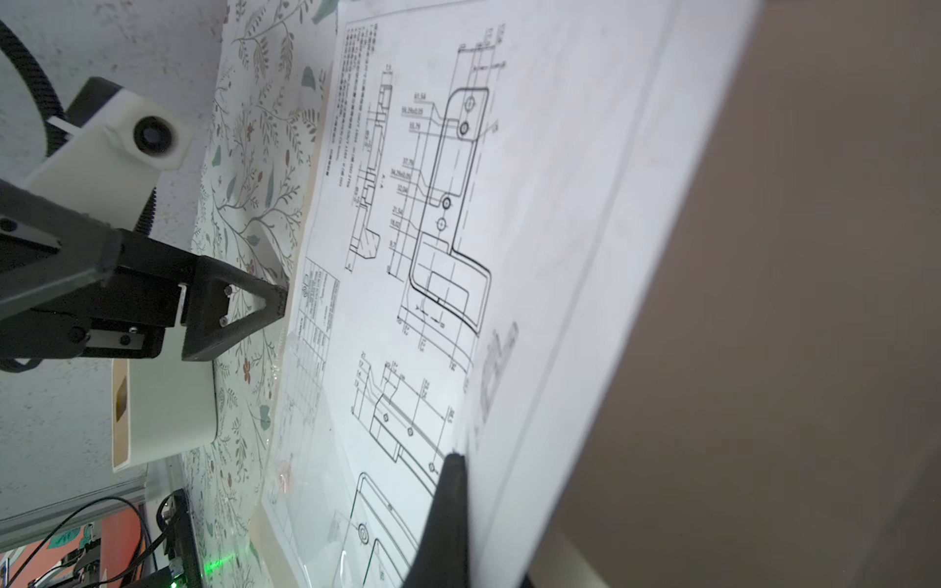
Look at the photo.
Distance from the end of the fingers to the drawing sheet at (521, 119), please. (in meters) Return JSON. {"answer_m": 0.10}
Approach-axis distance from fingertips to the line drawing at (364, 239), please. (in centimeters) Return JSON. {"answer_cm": 8}
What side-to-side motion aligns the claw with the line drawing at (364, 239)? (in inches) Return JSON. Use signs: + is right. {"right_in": -2}
